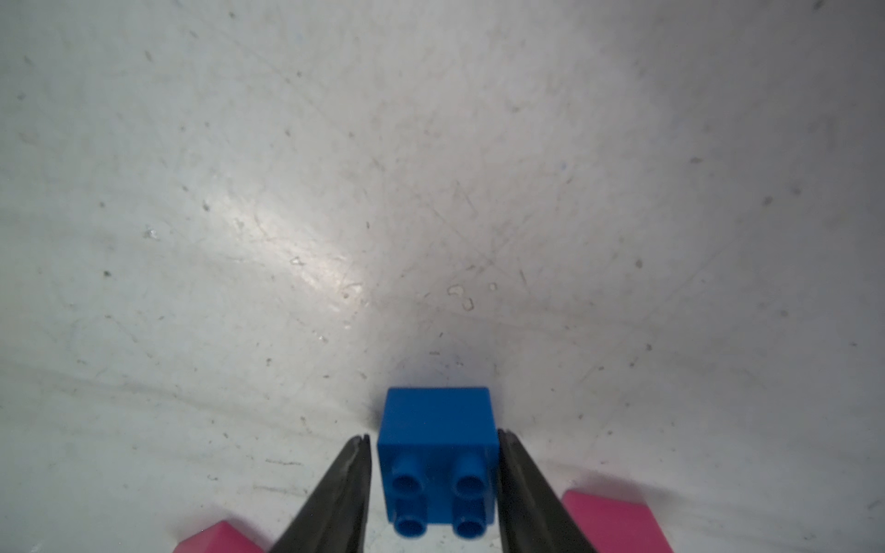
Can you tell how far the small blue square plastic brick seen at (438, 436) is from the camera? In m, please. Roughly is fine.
The small blue square plastic brick seen at (438, 436) sits 0.08 meters from the camera.
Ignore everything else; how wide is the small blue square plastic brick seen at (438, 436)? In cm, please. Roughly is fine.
Width-wise, the small blue square plastic brick seen at (438, 436) comes in at 3 centimeters.
